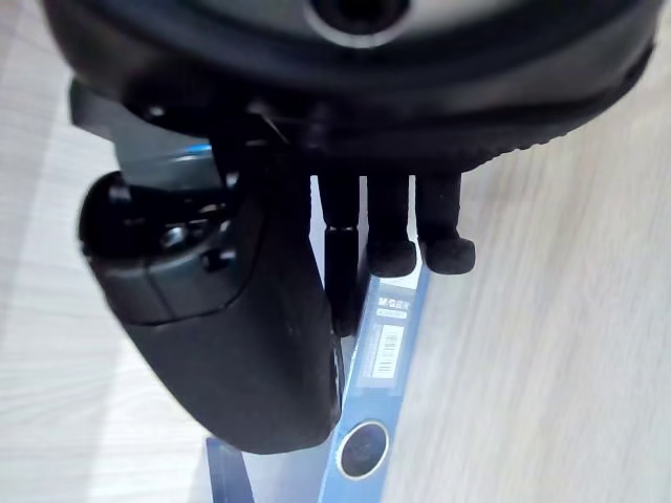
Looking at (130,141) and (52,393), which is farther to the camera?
(52,393)

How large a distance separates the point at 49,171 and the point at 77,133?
0.039m

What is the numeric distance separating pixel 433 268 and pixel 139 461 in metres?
0.388

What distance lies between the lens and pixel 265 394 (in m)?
0.063

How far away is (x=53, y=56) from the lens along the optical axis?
258 millimetres

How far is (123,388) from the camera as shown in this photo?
1.044 feet

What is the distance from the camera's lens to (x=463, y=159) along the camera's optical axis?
2.93 inches

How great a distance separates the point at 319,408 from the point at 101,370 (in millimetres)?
334

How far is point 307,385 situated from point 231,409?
1.6 centimetres

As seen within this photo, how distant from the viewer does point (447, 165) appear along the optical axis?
80 millimetres

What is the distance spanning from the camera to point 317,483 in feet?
0.392

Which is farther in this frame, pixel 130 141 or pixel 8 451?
pixel 8 451

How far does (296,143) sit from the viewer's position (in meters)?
0.060

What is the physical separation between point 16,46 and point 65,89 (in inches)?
1.82

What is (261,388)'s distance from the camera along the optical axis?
6.1 centimetres

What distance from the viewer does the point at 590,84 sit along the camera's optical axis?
0.169 feet

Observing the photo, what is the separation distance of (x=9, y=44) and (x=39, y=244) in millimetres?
164

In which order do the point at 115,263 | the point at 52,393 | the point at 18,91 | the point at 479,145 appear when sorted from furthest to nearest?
1. the point at 52,393
2. the point at 18,91
3. the point at 479,145
4. the point at 115,263

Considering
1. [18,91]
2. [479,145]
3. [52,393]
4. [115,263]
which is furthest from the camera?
[52,393]

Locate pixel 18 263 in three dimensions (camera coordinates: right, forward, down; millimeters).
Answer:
(-273, 266, 4)

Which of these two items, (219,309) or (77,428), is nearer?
(219,309)

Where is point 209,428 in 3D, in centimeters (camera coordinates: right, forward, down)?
(-2.9, 7.1, 3.8)

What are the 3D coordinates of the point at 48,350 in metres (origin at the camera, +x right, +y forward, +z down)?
(-0.263, 0.285, 0.082)
